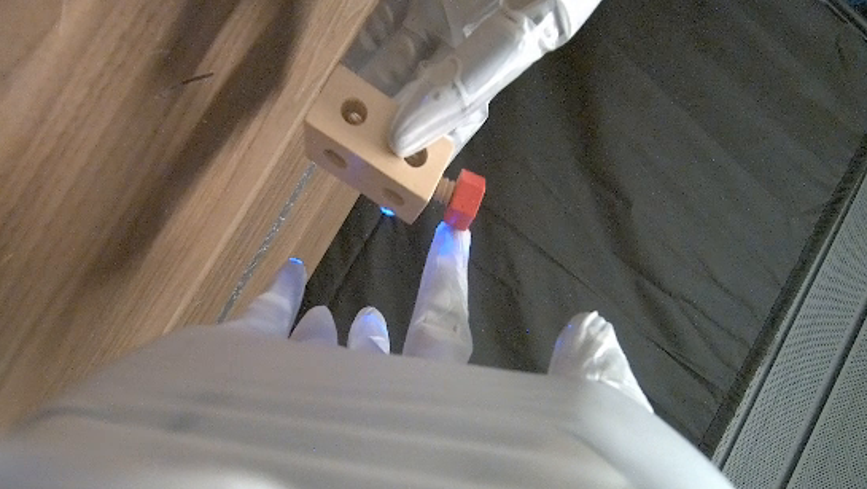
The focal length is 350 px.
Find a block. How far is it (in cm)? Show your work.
Position in the image: (381, 144)
Opposite edges: (313, 104), (436, 186)
Size in the image = √((436 - 313)² + (186 - 104)²) = 148 px
Physical size ≈ 5.4 cm
Distance from the camera = focal length · physical size / size in the image = 350 · 5.4 / 148 = 12.8 cm
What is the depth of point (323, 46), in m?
0.277
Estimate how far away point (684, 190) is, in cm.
68.6
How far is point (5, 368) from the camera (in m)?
0.172
